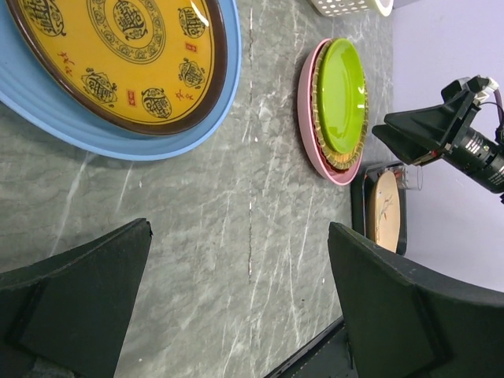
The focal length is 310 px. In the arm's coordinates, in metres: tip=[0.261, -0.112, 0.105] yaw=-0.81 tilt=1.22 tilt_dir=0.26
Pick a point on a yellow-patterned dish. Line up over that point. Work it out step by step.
Yellow-patterned dish: at (142, 62)
Going straight down, the gripper lands at: (130, 223)
Error right in the image ≈ -0.005 m (measured in the arm's xy plane; from this camera angle, the point appears right of the landing spot)
Error up in the image ≈ 0.108 m
Image right, in the arm's axes = (cos(yaw), sin(yaw)) = (cos(-0.81), sin(-0.81)) = (0.689, -0.724)
Image up, in the arm's axes = (-sin(yaw), cos(yaw)) = (0.724, 0.689)
Move = error right · image right + error up · image up = -0.005 · (0.689, -0.724) + 0.108 · (0.724, 0.689) = (0.075, 0.078) m
Target = tip + move = (0.261, -0.112) + (0.075, 0.078) = (0.336, -0.034) m
Distance to move = √(0.075² + 0.078²) = 0.108 m
Lined up to begin with (within 0.02 m)? 0.108 ≥ 0.02, so no
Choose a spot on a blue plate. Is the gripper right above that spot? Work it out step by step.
Blue plate: at (30, 92)
Going straight down, the gripper lands at: (130, 223)
Error right in the image ≈ -0.065 m
Error up in the image ≈ 0.068 m
Image right, in the arm's axes = (cos(yaw), sin(yaw)) = (cos(-0.81), sin(-0.81)) = (0.689, -0.724)
Image up, in the arm's axes = (-sin(yaw), cos(yaw)) = (0.724, 0.689)
Move = error right · image right + error up · image up = -0.065 · (0.689, -0.724) + 0.068 · (0.724, 0.689) = (0.004, 0.094) m
Target = tip + move = (0.261, -0.112) + (0.004, 0.094) = (0.265, -0.018) m
Distance to move = √(0.004² + 0.094²) = 0.094 m
Lined up (within 0.02 m)? 0.094 ≥ 0.02, so no
